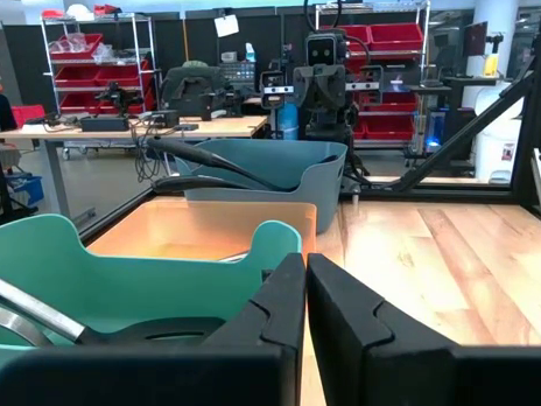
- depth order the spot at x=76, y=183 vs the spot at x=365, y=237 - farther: The spot at x=76, y=183.
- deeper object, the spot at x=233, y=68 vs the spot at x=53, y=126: The spot at x=233, y=68.
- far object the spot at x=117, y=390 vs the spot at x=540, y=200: The spot at x=540, y=200.
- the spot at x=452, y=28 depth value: 3.68 m.
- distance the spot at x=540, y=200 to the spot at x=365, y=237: 0.31 m.
